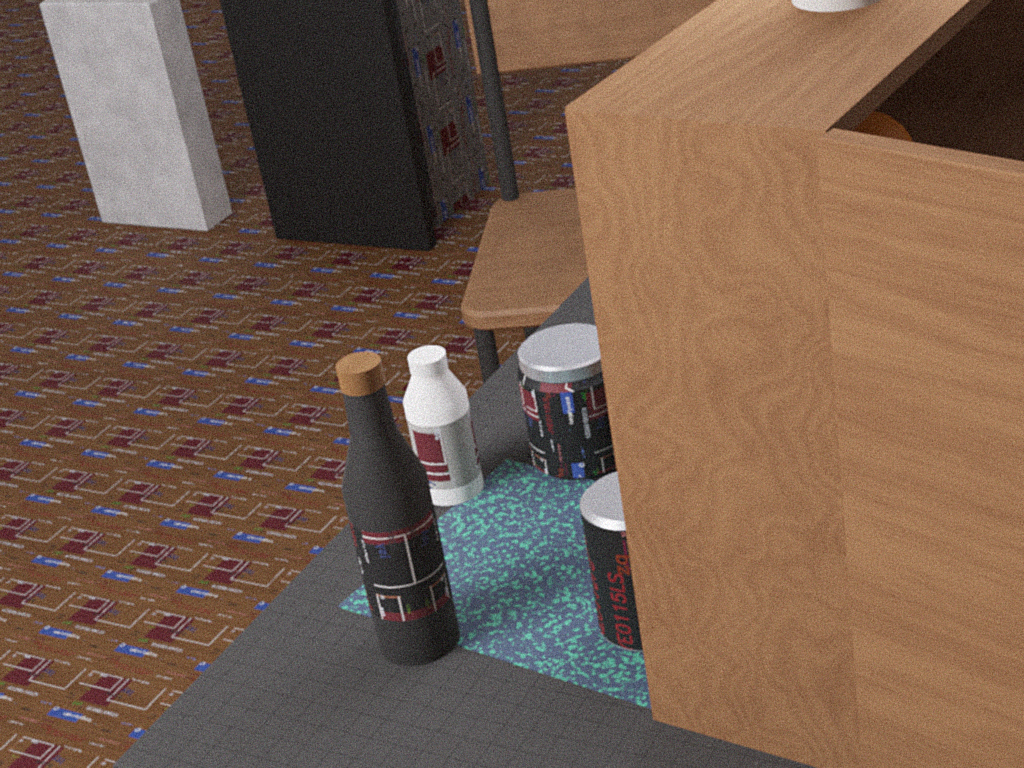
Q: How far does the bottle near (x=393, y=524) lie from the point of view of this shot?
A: 1.17 m
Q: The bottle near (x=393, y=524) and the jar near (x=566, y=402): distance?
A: 0.25 m
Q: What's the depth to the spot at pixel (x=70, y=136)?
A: 4.80 m
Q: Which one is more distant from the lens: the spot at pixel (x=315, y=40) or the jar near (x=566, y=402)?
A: The spot at pixel (x=315, y=40)
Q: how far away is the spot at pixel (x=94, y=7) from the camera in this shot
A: 3.84 m
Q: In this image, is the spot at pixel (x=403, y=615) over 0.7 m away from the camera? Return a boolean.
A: True
